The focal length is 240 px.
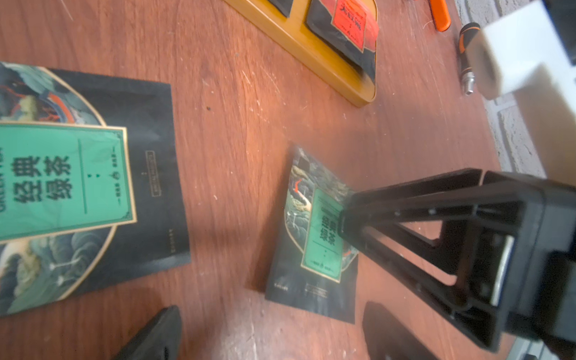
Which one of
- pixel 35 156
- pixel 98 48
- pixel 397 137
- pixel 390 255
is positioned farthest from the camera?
pixel 397 137

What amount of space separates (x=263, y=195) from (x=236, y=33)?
3.89 inches

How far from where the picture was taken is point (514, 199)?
0.110m

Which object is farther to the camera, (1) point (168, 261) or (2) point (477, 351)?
(2) point (477, 351)

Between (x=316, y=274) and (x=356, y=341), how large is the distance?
55mm

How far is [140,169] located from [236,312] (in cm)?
7.7

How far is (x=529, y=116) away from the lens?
0.430ft

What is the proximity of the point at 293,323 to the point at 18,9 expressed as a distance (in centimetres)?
18.1

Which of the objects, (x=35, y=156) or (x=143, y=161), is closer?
(x=35, y=156)

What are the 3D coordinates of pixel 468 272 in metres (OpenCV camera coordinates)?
(0.084, 0.040, 0.117)

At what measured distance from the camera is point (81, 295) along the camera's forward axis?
0.082m

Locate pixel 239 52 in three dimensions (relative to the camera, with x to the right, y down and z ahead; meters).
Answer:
(-0.031, -0.076, 0.149)

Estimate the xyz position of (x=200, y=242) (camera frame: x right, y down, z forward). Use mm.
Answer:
(-42, 28, 112)

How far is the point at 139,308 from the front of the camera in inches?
3.64

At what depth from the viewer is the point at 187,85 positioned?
123 mm

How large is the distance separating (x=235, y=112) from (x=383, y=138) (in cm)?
16.1

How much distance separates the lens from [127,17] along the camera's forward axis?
4.33 inches

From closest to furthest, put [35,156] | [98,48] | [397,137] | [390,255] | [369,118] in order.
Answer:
[35,156] < [98,48] < [390,255] < [369,118] < [397,137]

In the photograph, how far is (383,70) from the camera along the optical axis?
0.881 feet

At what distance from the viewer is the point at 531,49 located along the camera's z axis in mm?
119

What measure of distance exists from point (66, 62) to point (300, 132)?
4.95 inches

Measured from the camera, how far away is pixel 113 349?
8.5 cm

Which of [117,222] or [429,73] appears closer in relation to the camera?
[117,222]
